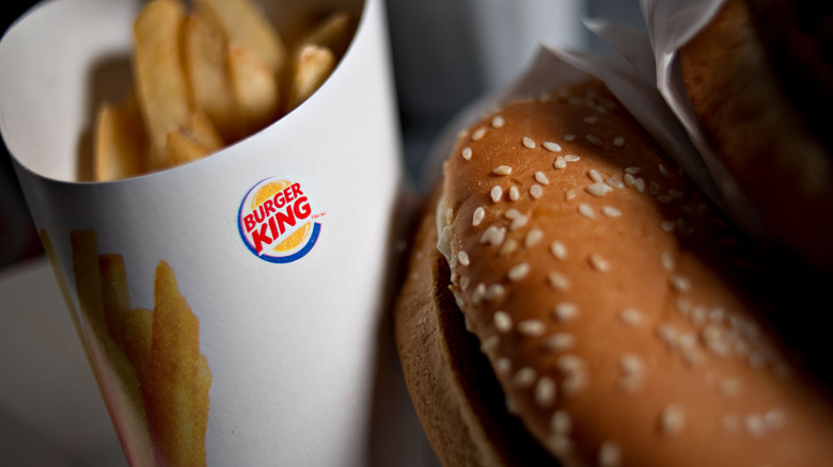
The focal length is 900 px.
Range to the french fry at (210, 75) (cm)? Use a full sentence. The z-distance from the camera to the french fry at (210, 75) is 22.4cm.
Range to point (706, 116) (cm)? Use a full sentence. The z-distance from the camera to point (706, 116) is 18.9cm.
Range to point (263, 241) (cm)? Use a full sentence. The z-distance from the camera to point (263, 241) is 19.3cm.
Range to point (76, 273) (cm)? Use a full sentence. The z-distance from the camera to point (76, 273) is 19.2cm.
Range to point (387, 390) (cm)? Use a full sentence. The z-distance from the camera to point (387, 390) is 22.4cm.
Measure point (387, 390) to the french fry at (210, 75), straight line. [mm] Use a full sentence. The french fry at (210, 75) lies at a distance from point (387, 390) of about 90mm.
